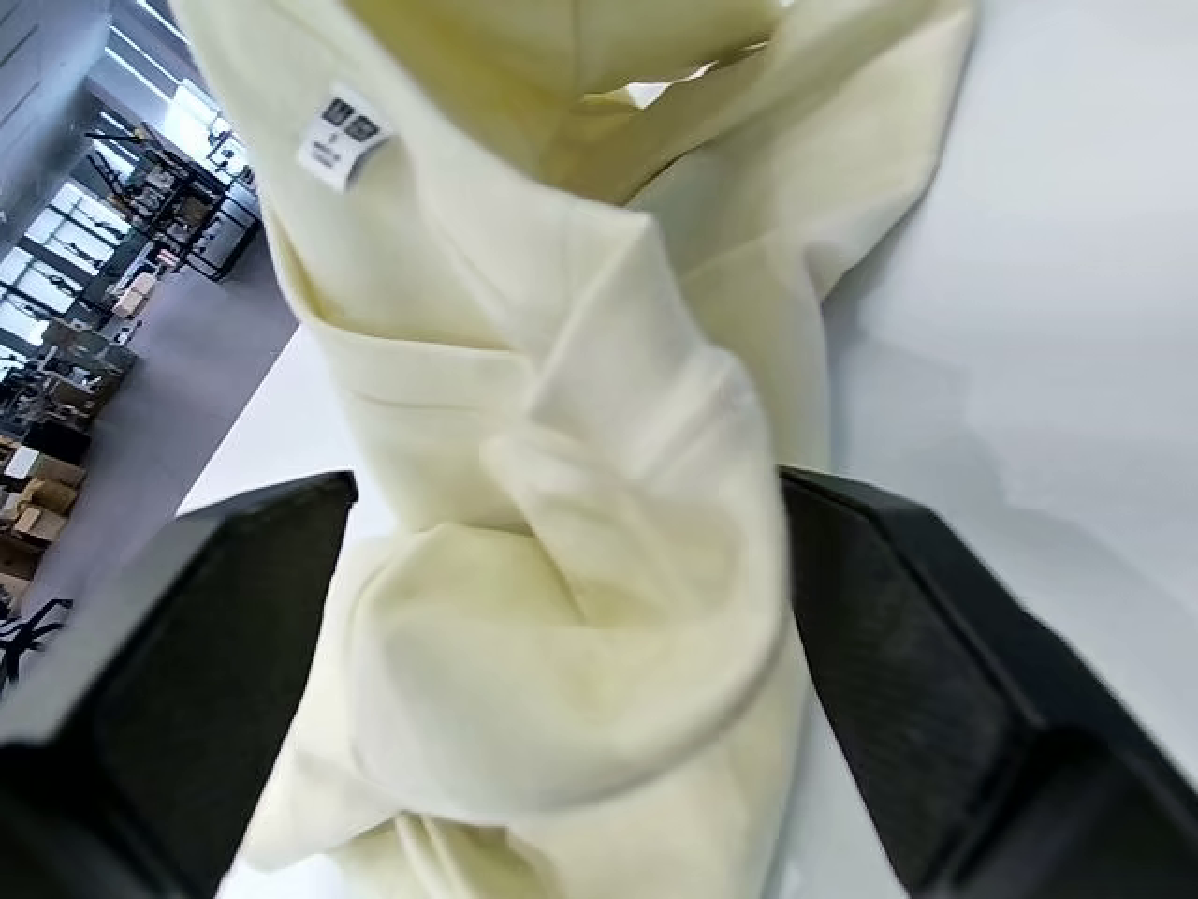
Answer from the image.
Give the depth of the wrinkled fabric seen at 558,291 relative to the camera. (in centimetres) About 8.1 cm.
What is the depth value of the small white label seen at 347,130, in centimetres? About 9.2 cm.
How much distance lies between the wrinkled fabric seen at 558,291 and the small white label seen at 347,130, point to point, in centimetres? About 4.7 cm.
